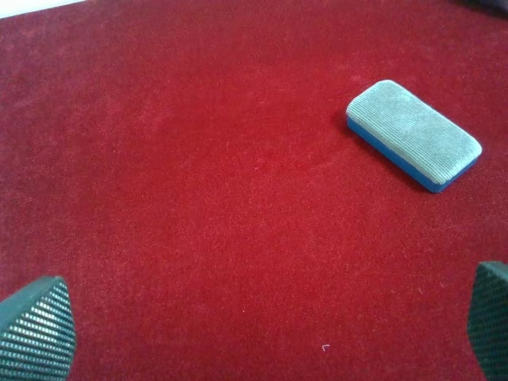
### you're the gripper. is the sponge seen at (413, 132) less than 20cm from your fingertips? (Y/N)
N

